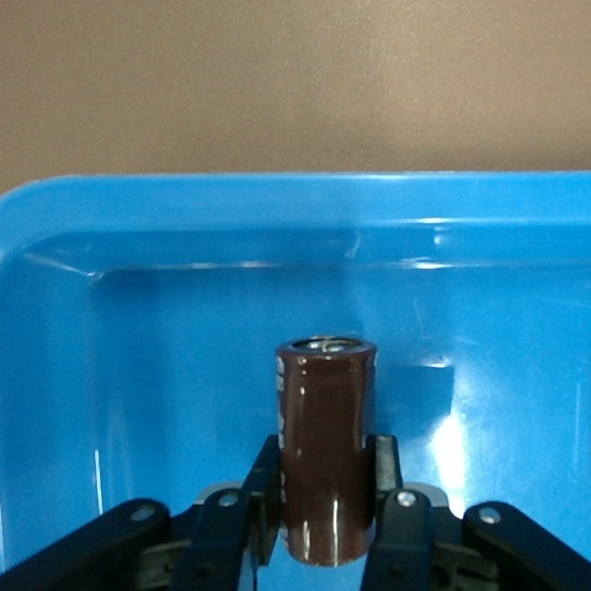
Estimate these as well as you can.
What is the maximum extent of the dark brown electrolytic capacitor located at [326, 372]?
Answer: ~62 millimeters
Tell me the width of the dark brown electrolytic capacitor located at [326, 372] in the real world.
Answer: ~24 millimeters
